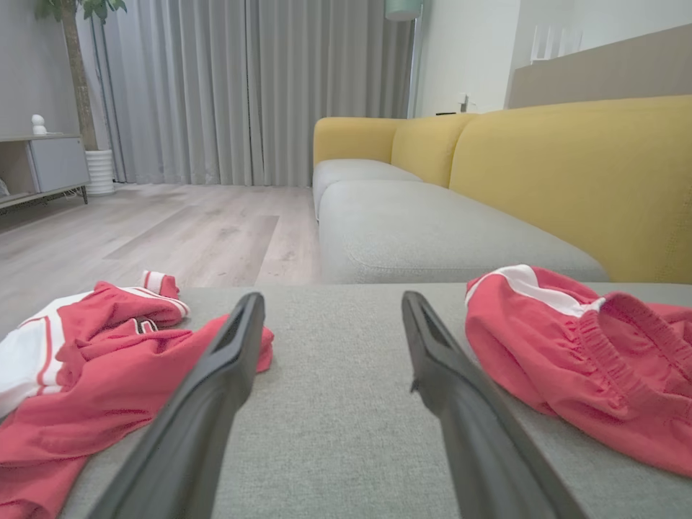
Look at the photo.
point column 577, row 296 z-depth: 0.30 metres.
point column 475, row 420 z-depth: 0.07 metres.
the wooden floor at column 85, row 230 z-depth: 1.91 metres.
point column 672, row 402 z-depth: 0.23 metres.
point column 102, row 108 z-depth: 3.22 metres.
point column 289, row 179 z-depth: 3.64 metres.
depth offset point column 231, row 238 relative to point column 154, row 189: -1.27 metres.
